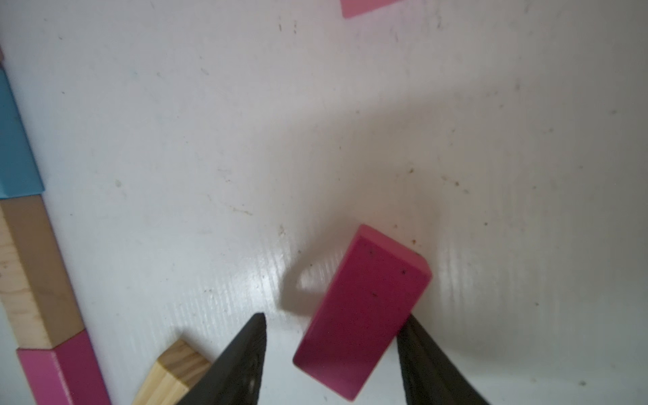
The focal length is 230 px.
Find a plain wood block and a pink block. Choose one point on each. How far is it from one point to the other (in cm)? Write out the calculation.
Plain wood block: pixel (179, 369), depth ≈ 11.1 cm
Pink block: pixel (383, 276), depth ≈ 8.2 cm
Gap across the image ≈ 10.6 cm
Depth gap = 11.1 − 8.2 = 2.9 cm
Straight-line distance = √(gap across the image² + depth gap²) = √(10.6² + 2.9²) = 11.0 cm
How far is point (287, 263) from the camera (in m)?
0.108
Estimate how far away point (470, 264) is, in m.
0.097
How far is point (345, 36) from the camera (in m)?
0.088
